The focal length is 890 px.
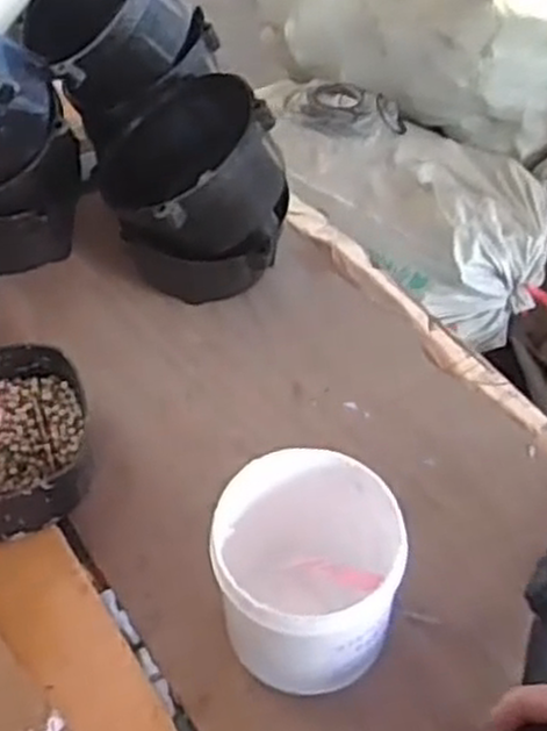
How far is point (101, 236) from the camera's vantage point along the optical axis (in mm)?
735

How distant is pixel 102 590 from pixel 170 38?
39.3cm

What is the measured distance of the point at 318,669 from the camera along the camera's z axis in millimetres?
467

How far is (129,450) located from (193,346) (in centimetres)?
10.3

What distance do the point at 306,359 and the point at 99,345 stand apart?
0.155 m

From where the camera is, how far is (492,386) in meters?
0.635

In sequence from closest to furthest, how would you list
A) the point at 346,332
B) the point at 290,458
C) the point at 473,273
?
1. the point at 290,458
2. the point at 346,332
3. the point at 473,273

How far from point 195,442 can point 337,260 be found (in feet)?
0.691

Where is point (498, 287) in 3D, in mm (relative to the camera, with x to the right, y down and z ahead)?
(355, -123, 1403)

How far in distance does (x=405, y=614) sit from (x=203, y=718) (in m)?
0.130

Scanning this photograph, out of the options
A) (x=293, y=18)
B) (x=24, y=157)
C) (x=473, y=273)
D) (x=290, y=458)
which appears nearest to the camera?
(x=290, y=458)

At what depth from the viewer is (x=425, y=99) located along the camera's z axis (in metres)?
1.649

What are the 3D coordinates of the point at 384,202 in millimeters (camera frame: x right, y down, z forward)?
(186, -272, 1473)

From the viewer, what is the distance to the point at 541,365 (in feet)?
5.187

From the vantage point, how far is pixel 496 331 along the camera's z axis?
144.0 centimetres

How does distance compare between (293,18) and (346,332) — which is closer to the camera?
(346,332)

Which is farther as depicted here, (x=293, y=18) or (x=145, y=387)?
(x=293, y=18)

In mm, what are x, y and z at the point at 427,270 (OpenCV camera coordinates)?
(239, -148, 1376)

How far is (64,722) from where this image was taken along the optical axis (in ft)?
1.559

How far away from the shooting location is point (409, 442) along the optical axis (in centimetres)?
60.6

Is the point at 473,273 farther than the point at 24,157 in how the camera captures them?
Yes

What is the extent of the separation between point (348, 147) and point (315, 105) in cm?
10.1

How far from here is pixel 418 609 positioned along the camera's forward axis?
1.746 ft
